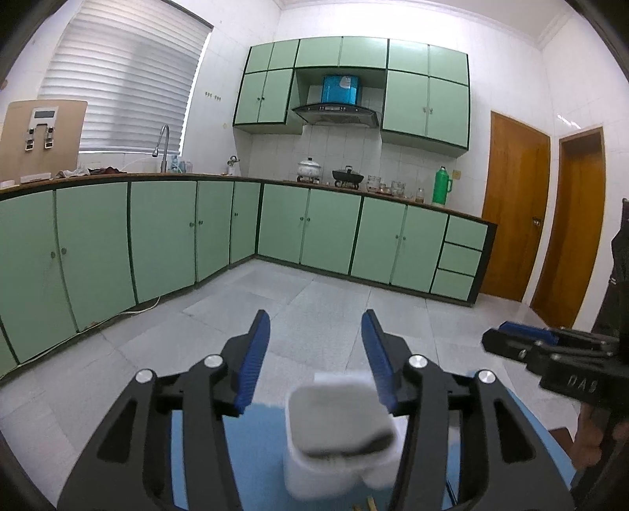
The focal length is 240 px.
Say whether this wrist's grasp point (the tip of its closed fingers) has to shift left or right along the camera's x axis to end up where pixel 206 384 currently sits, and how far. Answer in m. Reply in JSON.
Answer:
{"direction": "left", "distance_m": 0.034}

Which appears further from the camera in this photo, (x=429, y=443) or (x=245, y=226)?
(x=245, y=226)

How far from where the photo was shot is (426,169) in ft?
7.190

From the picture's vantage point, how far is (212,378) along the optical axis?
0.065m

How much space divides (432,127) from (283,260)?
185.7 centimetres

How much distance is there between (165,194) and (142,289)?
0.561 m

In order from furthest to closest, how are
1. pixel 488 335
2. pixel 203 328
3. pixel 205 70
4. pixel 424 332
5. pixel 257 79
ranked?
1. pixel 257 79
2. pixel 205 70
3. pixel 424 332
4. pixel 203 328
5. pixel 488 335

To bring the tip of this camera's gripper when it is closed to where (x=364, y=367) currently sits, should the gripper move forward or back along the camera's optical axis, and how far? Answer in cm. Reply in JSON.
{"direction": "forward", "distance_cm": 93.7}

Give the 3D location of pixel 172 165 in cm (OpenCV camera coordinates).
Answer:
(-119.0, -76.1, 163.6)

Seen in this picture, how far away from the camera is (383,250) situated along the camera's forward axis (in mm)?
1997

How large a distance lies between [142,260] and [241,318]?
0.679 metres

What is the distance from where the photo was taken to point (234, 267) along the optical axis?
6.867 ft

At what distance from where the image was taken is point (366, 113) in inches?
72.06

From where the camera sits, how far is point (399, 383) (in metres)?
0.068

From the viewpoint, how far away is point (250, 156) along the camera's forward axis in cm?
274.2

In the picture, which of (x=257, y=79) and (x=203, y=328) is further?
(x=257, y=79)

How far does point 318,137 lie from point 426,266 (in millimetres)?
1768

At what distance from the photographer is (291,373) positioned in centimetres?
97.5

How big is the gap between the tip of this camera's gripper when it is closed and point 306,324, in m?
1.305

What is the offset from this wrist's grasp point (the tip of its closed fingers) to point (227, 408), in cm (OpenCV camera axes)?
(-2.7, 1.1, -7.1)

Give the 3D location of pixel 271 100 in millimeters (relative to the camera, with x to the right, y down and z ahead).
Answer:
(-454, -1603, 2063)

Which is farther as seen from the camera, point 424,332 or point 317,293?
point 317,293

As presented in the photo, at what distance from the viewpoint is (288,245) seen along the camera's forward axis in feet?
7.443

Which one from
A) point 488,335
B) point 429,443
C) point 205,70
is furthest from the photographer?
point 205,70

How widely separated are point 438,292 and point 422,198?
2.720 ft

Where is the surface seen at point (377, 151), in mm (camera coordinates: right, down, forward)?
(642, -1118, 2305)

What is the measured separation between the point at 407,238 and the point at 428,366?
1978 mm
